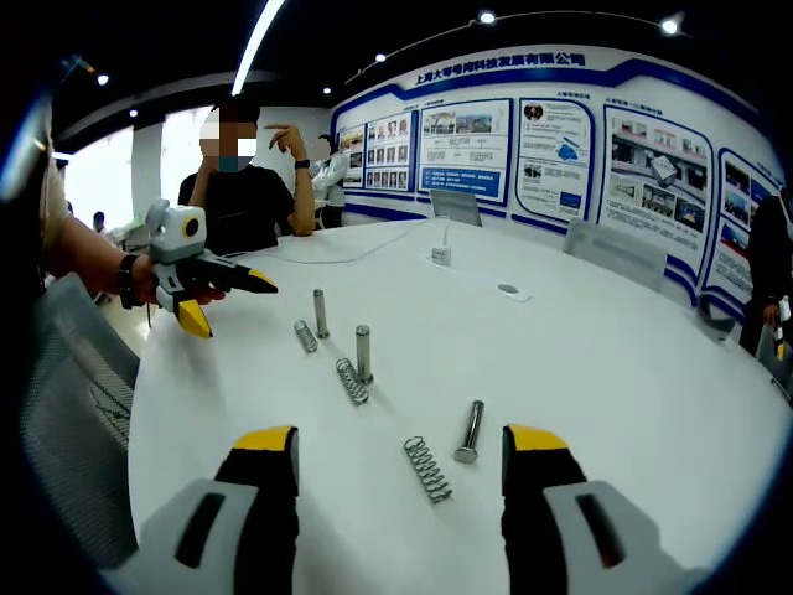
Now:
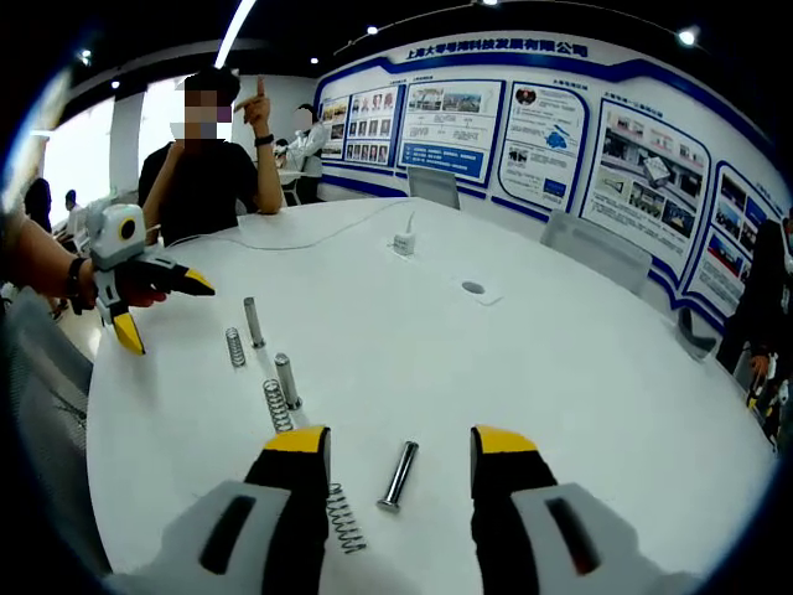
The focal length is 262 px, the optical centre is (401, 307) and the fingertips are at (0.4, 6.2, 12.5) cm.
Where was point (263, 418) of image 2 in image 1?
[337, 393]
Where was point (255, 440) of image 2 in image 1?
[330, 413]
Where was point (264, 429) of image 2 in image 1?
[340, 402]
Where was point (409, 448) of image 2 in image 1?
[478, 405]
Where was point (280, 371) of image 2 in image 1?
[360, 342]
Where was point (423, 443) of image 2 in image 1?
[487, 404]
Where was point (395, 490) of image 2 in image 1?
[472, 439]
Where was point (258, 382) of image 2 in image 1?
[329, 364]
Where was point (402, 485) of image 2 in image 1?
[476, 436]
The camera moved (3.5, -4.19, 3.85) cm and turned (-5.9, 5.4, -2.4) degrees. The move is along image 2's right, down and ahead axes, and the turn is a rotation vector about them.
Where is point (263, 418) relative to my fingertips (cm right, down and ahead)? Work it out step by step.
Same point in image 1: (337, 393)
Lens distortion: too large to triangulate
Depth ≈ 18.3 cm
Right of the camera ≈ -11.6 cm
Down from the camera ≈ 9.3 cm
From the fingertips = (right, down, depth) - fingertips = (-11.6, 9.3, 18.3) - (0.4, 6.2, 12.5) = (-12.0, 3.1, 5.8) cm
Would closing now pinch that exact spot? no
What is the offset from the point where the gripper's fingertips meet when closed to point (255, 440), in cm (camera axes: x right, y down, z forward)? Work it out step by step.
Same point in image 1: (330, 413)
Lens distortion: too large to triangulate
Depth ≈ 16.4 cm
Right of the camera ≈ -11.5 cm
Down from the camera ≈ 10.6 cm
From the fingertips = (right, down, depth) - fingertips = (-11.5, 10.6, 16.4) - (0.4, 6.2, 12.5) = (-11.9, 4.4, 3.9) cm
Would closing now pinch that exact spot? no
